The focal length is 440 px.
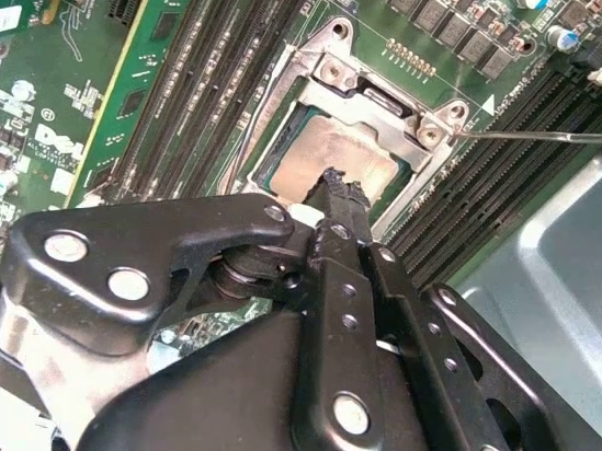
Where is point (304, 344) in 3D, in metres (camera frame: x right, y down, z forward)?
(0.001, 0.021, 0.077)

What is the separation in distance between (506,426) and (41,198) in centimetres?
20.0

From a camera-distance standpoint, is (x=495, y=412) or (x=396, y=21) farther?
(x=396, y=21)

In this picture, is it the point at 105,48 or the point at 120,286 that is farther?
the point at 105,48

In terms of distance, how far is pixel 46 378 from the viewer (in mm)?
65

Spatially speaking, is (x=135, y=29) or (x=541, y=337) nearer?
(x=135, y=29)

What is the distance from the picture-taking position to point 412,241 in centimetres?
20.4

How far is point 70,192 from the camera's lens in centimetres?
15.4

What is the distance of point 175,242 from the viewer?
0.083 meters

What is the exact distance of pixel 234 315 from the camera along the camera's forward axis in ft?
0.774

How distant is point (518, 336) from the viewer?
0.578 feet

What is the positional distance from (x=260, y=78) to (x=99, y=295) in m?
0.122

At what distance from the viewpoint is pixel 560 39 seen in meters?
0.149

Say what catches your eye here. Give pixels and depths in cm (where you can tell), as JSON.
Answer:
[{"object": "cover", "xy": [389, 133], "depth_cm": 16.8}, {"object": "thin wire locking lever", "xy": [560, 135]}]

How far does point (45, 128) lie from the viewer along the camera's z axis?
178mm

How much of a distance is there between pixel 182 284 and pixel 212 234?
1.3cm

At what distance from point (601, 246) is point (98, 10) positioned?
0.679 ft

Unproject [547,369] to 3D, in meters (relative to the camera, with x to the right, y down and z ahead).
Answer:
(0.091, 0.053, 0.158)
